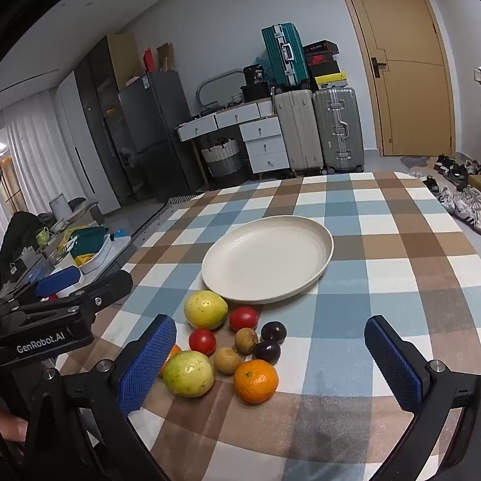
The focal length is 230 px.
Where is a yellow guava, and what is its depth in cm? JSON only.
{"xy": [205, 309], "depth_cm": 27.1}
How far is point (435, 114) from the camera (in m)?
1.729
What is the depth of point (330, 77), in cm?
156.0
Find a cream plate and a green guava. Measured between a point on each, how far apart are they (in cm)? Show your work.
Cream plate: pixel (319, 238), depth: about 38.5 cm
Green guava: pixel (189, 373), depth: about 19.5 cm
Offset across the image: about 21.9 cm
Depth offset = 38.5 - 19.5 = 19.0 cm
Distance = sqrt(offset across the image^2 + depth offset^2) = sqrt(21.9^2 + 19.0^2) = 29.0 cm
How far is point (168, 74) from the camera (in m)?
1.848
